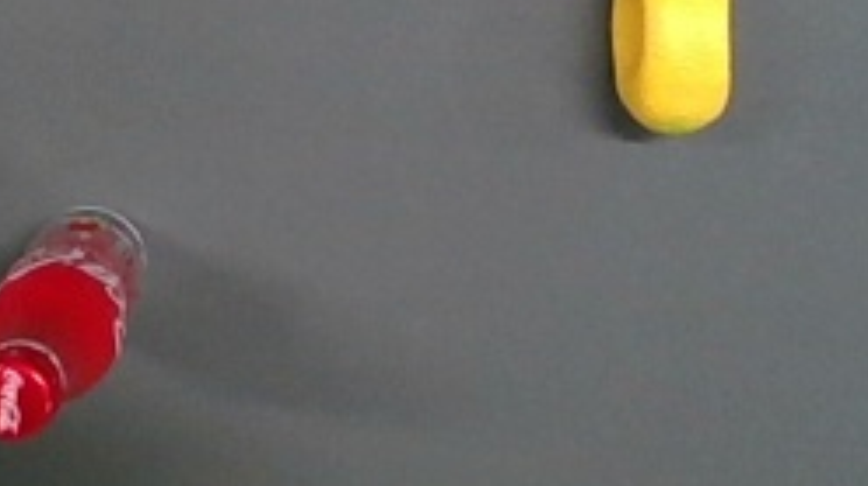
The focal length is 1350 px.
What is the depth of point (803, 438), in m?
0.618
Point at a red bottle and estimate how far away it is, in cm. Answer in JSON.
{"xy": [54, 319], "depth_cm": 46.8}
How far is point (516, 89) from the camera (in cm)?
60.4
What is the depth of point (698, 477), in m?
0.620
